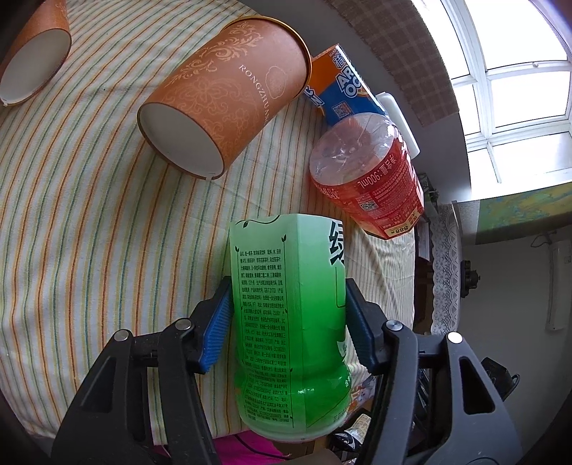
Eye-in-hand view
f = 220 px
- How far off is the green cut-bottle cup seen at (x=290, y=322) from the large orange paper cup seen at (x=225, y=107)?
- 9.0 cm
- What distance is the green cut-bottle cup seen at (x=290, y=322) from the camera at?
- 8.6 cm
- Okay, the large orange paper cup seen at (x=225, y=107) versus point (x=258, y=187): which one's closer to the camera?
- the large orange paper cup seen at (x=225, y=107)
